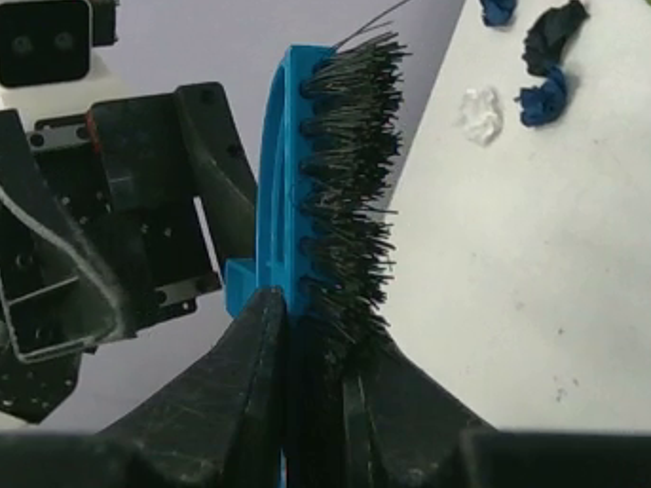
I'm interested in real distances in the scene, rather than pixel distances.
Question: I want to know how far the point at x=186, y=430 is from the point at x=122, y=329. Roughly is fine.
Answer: 16 cm.

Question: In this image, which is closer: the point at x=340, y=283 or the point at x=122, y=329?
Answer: The point at x=340, y=283.

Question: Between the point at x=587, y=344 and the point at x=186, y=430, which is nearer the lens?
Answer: The point at x=186, y=430.

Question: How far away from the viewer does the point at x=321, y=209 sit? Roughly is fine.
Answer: 12 cm.

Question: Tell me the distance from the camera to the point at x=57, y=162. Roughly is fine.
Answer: 32 cm.

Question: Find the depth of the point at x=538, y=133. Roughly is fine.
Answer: 59 cm.

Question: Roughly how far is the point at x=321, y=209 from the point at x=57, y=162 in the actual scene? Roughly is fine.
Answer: 23 cm.

